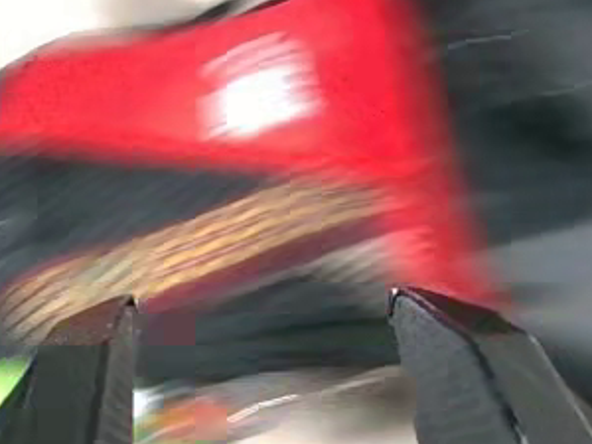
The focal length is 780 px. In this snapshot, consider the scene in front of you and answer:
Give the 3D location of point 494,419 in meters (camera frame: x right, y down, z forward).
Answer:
(0.019, 0.019, 0.077)

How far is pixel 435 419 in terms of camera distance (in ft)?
0.313

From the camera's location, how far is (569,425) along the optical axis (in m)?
0.074

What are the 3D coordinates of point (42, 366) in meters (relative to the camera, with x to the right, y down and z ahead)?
(-0.026, 0.015, 0.077)

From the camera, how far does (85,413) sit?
0.070m

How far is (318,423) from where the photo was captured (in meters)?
0.210

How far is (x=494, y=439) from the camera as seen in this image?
3.00 inches

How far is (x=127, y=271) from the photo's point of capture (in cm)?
21.5

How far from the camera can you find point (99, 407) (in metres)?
0.072

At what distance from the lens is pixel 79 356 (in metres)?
0.078

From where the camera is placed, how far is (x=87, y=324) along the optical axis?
0.087 meters

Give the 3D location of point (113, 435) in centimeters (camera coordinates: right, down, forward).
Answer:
(-1.8, 2.1, 7.5)
